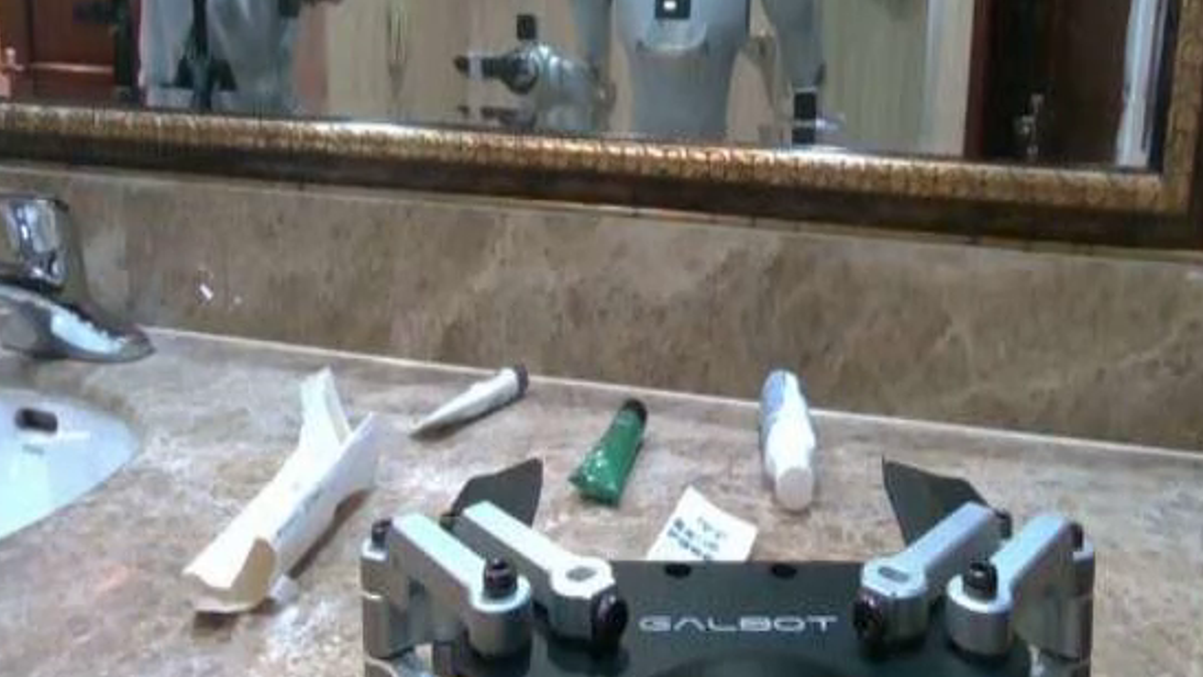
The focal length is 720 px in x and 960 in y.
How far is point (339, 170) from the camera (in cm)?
70.7
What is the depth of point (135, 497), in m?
0.475
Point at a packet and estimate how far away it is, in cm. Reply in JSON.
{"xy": [289, 502], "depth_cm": 40.4}
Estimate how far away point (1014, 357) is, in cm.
61.6
